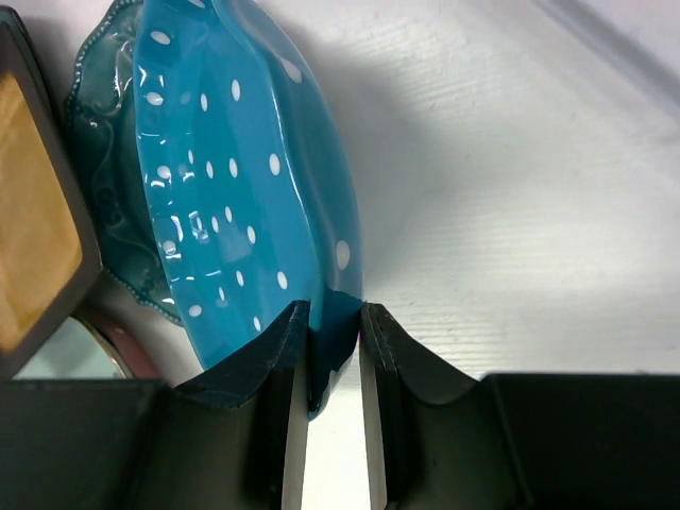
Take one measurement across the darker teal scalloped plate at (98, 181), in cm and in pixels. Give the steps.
Physical size ≈ 16.9 cm
Opposite edges: (98, 24), (130, 291)
Apparent size = √((130 − 98)² + (291 − 24)²) = 269 px
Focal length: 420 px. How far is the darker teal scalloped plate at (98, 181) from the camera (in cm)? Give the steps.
Depth = focal length × physical size ÷ apparent size = 420 × 16.9 ÷ 269 = 26.4 cm
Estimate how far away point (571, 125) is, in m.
0.185
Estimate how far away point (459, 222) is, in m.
0.214
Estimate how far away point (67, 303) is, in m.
0.255
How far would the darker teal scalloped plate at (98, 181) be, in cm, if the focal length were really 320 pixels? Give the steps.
Depth = focal length × physical size ÷ apparent size = 320 × 16.9 ÷ 269 = 20.1 cm
